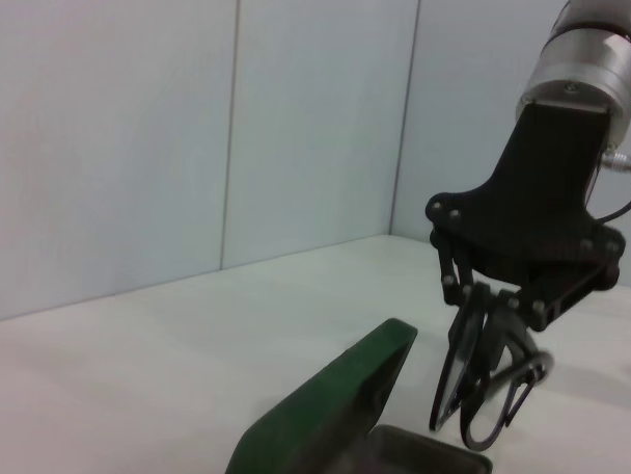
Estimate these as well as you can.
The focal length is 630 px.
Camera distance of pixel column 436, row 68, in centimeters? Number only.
93.8
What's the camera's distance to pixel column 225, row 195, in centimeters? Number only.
65.7
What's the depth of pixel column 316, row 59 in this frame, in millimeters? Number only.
746
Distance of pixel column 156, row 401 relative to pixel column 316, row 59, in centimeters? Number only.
48.3
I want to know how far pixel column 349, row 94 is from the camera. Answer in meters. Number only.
0.824
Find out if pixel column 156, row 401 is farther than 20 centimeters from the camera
Yes
